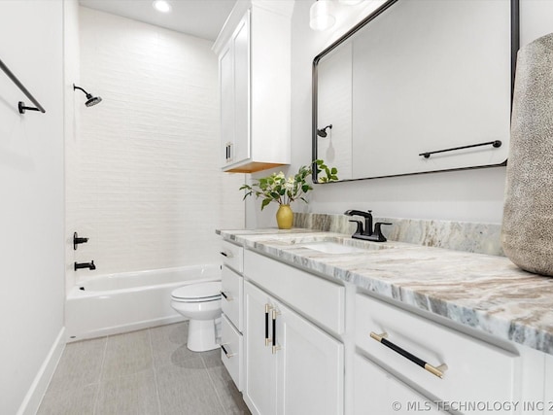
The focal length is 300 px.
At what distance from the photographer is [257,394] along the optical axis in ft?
4.22

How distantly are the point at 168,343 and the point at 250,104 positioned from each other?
185 cm

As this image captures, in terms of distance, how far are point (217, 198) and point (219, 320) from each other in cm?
147

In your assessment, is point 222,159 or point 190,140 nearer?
point 222,159

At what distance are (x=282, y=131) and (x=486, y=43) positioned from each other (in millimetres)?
1292

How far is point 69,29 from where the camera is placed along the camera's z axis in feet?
7.42

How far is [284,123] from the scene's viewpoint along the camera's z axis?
83.5 inches

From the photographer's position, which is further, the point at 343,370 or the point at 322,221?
the point at 322,221

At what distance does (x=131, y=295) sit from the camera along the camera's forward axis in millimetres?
2451

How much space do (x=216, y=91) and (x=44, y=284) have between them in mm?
2479

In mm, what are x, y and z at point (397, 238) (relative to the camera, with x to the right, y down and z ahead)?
(524, 134, 1297)

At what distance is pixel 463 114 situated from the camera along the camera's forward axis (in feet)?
3.50

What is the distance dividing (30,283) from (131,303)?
1091 millimetres

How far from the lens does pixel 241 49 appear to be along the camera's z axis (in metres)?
2.09

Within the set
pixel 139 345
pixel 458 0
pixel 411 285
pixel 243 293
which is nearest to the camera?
pixel 411 285

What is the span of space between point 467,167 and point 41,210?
208cm

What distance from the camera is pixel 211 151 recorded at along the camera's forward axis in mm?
3305

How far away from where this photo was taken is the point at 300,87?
2.02 meters

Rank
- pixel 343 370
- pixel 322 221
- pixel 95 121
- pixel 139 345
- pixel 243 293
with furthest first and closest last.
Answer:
1. pixel 95 121
2. pixel 139 345
3. pixel 322 221
4. pixel 243 293
5. pixel 343 370

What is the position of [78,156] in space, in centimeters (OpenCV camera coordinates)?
(-176, -45, 260)

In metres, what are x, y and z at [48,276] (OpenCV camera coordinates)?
(-1.38, 0.42, 1.77)

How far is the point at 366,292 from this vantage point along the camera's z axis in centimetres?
70

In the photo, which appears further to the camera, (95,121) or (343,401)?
(95,121)
